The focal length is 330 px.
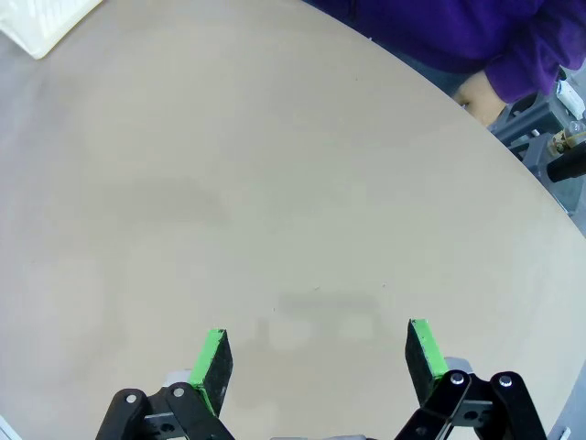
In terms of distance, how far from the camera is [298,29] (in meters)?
0.264

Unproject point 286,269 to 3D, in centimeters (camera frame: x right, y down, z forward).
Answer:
(0.0, 2.7, 23.5)

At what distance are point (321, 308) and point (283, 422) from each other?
9.0 centimetres

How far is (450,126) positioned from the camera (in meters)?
0.255

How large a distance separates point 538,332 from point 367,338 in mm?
168

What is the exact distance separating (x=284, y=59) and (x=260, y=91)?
0.039 m

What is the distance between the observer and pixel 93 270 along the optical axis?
223 mm

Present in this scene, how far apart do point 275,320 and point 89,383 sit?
0.157 meters

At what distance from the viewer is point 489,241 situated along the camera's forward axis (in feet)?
0.787

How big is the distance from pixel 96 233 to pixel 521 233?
1.150 ft

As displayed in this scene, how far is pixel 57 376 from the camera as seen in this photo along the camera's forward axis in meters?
0.207

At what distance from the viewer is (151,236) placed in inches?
9.04

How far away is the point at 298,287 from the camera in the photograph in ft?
0.771

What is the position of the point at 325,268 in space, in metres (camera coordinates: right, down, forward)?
(0.028, 0.027, 0.236)

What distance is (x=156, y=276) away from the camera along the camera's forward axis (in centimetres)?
22.6

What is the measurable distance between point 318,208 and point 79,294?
19.4 cm

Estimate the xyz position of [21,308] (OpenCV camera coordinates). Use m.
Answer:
(-0.224, 0.066, 0.213)

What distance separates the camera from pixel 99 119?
0.791 ft
